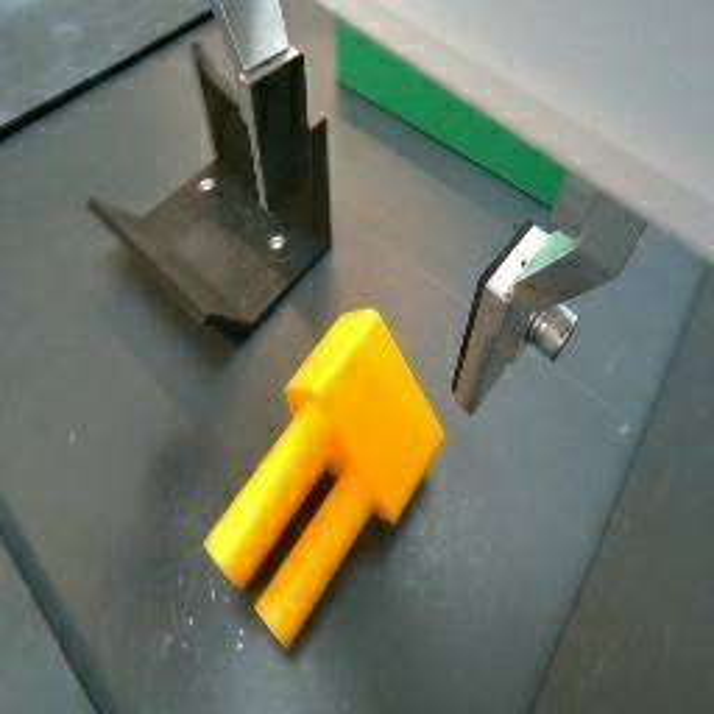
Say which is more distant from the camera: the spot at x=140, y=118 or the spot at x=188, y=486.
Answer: spot at x=140, y=118
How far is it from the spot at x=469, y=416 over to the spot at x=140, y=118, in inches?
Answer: 13.7
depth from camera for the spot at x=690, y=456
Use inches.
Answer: 8.0
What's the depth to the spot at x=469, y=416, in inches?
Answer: 9.7
